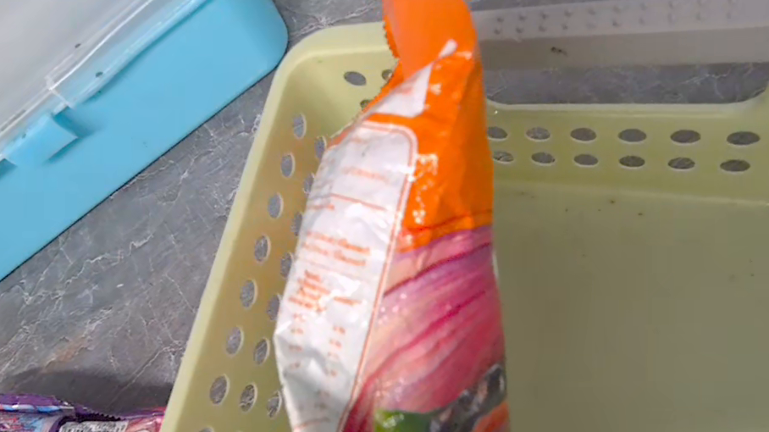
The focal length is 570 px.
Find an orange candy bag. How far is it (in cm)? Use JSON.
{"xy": [414, 258], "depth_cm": 9.0}
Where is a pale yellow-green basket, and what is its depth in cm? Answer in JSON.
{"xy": [768, 347], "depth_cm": 17.6}
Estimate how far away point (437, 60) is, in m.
0.092
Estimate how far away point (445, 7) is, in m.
0.094
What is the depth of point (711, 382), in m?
0.180
